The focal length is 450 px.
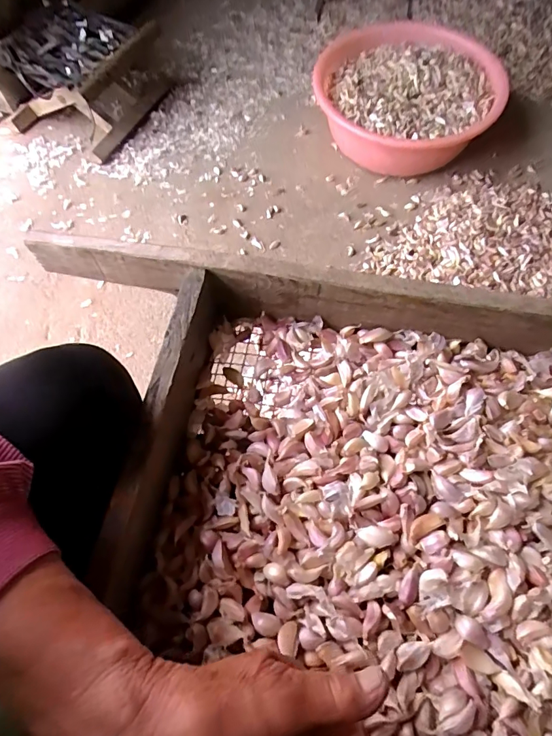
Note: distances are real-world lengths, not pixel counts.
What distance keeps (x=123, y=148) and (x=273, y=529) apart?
36.30 inches

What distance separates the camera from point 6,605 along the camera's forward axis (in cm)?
19.7

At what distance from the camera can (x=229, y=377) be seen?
0.404 meters

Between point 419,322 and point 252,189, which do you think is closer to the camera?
point 419,322

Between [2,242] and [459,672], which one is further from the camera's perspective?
[2,242]

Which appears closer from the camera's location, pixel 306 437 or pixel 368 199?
pixel 306 437

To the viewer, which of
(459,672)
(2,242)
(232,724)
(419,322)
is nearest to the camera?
(232,724)

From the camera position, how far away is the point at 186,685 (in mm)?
194

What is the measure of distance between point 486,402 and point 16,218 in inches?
35.88

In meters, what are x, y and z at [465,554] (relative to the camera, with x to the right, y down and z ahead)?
(0.129, 0.127, 0.307)

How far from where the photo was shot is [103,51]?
0.908m

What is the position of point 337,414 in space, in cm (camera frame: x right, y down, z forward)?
(5.1, 3.8, 37.5)

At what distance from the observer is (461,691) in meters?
0.274

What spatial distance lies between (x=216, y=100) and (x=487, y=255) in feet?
2.422

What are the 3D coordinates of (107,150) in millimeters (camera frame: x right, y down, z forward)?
(-367, -474, 984)

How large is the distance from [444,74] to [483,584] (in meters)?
0.977

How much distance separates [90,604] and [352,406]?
0.236m

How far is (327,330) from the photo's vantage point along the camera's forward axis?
41.8cm

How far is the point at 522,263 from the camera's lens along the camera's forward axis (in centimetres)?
81.1

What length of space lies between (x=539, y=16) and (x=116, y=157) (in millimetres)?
1151

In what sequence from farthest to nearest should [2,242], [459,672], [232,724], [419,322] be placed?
[2,242] → [419,322] → [459,672] → [232,724]

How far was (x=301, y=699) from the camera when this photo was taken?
0.202 meters

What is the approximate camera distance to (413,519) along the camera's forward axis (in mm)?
322
